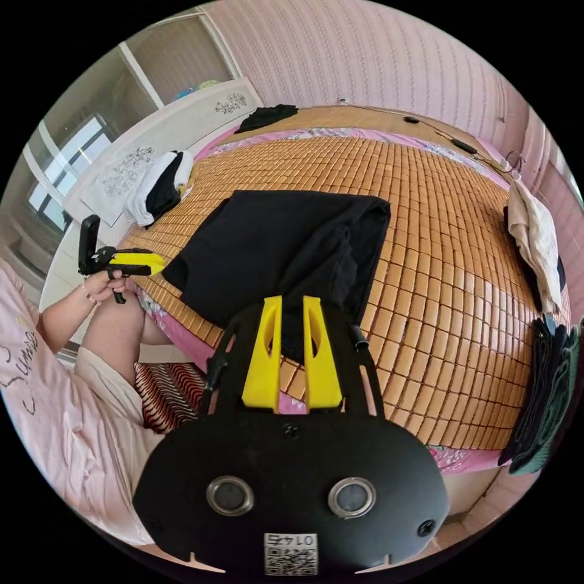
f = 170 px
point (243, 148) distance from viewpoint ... 0.663 m
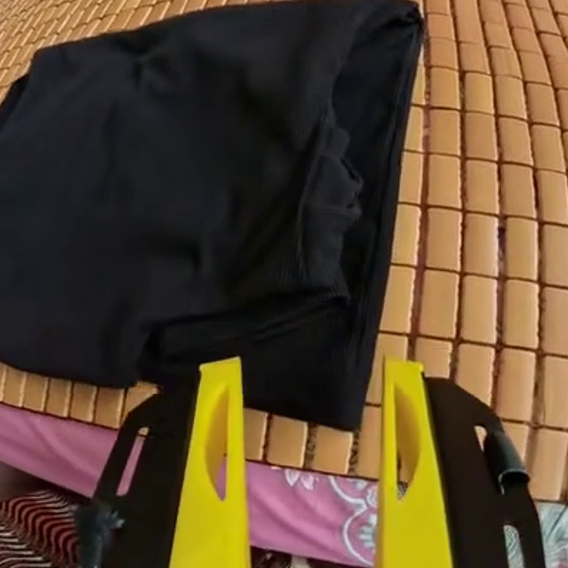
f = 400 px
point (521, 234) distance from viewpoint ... 0.214 m
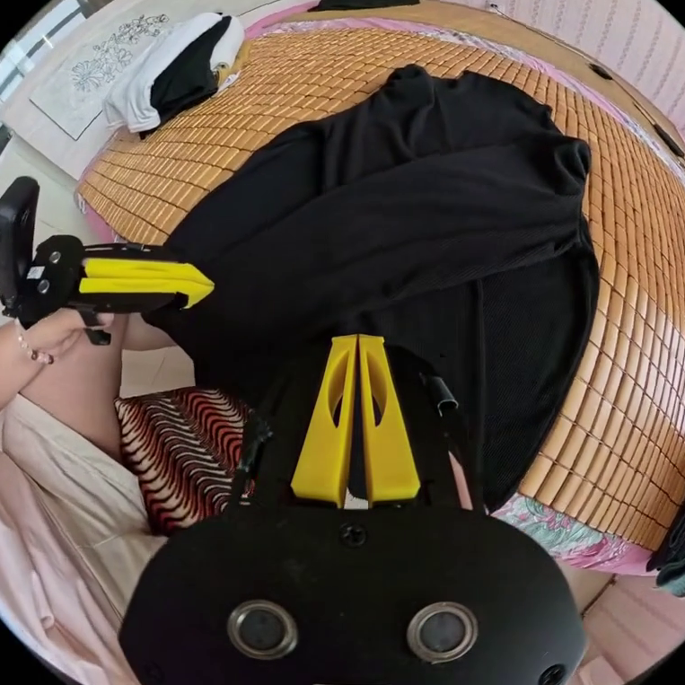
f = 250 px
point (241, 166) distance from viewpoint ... 0.257 m
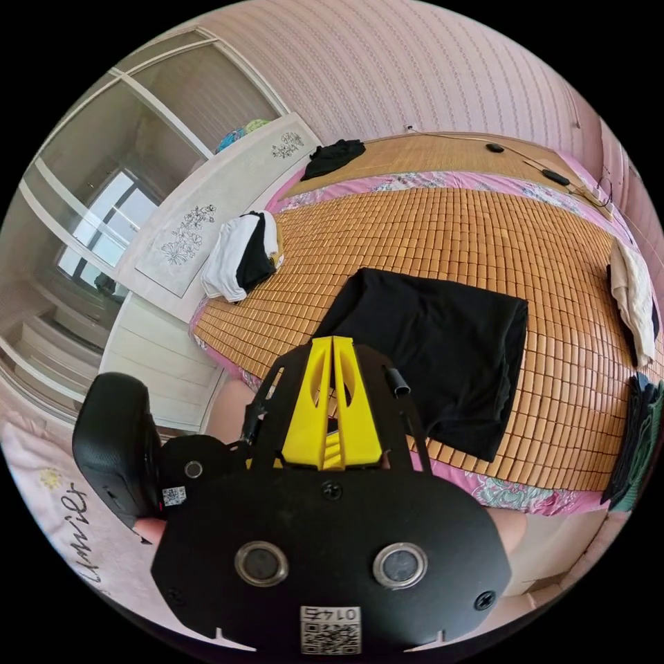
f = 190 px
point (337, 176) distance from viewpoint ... 0.928 m
